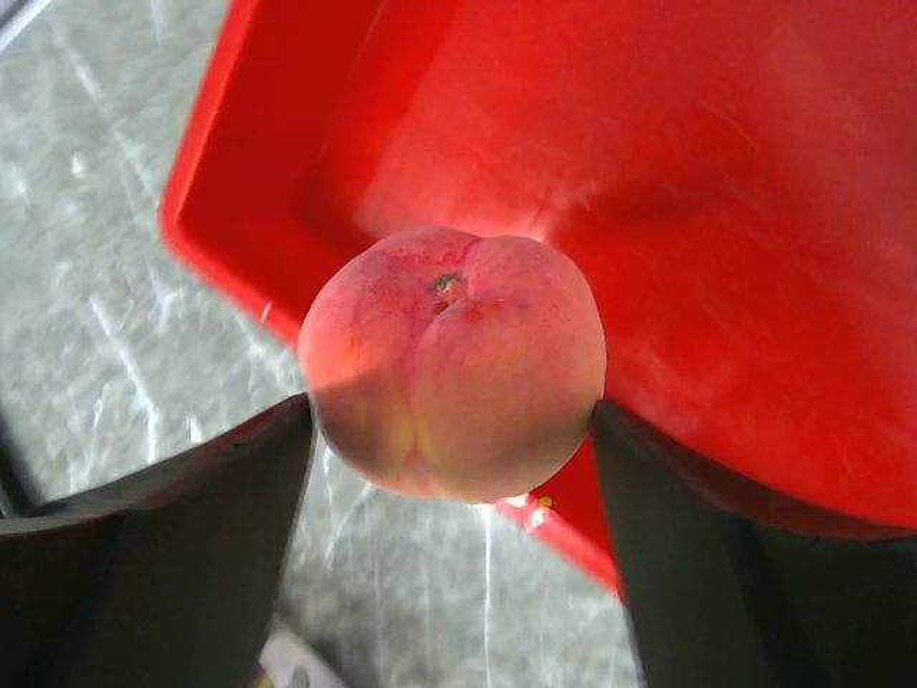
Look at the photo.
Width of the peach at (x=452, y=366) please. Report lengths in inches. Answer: I'd say 3.1 inches.
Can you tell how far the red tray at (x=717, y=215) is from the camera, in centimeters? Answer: Maybe 24.9 centimeters.
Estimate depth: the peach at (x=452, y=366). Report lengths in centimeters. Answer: 12.4 centimeters from the camera.
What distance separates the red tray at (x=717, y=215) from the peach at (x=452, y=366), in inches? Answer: Around 7.1 inches.
